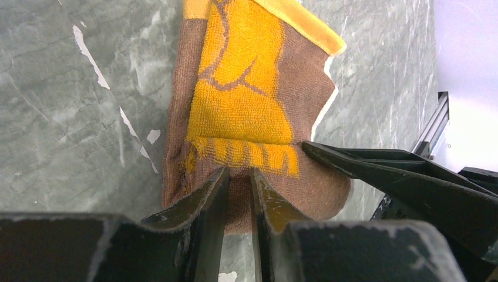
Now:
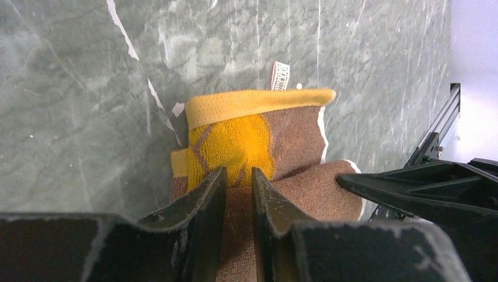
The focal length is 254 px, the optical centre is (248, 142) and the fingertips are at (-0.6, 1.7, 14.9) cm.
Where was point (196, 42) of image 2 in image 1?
[171, 67]
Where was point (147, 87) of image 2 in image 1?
[119, 115]
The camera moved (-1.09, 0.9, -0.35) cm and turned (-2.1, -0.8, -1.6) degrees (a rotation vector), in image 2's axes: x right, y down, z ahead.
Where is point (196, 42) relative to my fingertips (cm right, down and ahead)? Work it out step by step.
In image 1: (171, 67)
Lens distortion: small
Corrected for the turn = (171, 67) rotated by (2.1, 0.8, 1.6) degrees = (176, 55)
Parallax in x = 176 - 196 = -20 px
Pixels from centre = 176 - 248 = -72 px
Depth = (focal length × move right - pixels from centre × move ahead) / parallax = (254 × (-1.09) - (-72) × (-0.35)) / (-20) = (-276.86 - 25.2) / (-20) = -302.06 / (-20) = 15.1 cm
Right of the camera = (x - centre x) × depth / focal length = (196 - 248) × 15.1 / 254 = -3.1 cm
Down from the camera = (y - centre y) × depth / focal length = (42 - 142) × 15.1 / 254 = -5.9 cm
From the fingertips = (right, down, depth) - fingertips = (-3.1, -5.9, 15.1) - (-0.6, 1.7, 14.9) = (-2.5, -7.6, 0.2) cm
Between the fingers? no
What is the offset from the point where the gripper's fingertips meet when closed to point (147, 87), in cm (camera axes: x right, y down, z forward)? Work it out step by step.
In image 1: (119, 115)
Lens distortion: small
Corrected for the turn = (119, 115) rotated by (2.1, 0.8, 1.6) degrees = (124, 102)
Parallax in x = 124 - 147 = -23 px
Pixels from centre = 124 - 248 = -124 px
Depth = (focal length × move right - pixels from centre × move ahead) / parallax = (254 × (-1.09) - (-124) × (-0.35)) / (-23) = (-276.86 - 43.4) / (-23) = -320.26 / (-23) = 13.9 cm
Right of the camera = (x - centre x) × depth / focal length = (147 - 248) × 13.9 / 254 = -5.5 cm
Down from the camera = (y - centre y) × depth / focal length = (87 - 142) × 13.9 / 254 = -3.0 cm
From the fingertips = (right, down, depth) - fingertips = (-5.5, -3.0, 13.9) - (-0.6, 1.7, 14.9) = (-4.9, -4.7, -1.0) cm
Between the fingers? no
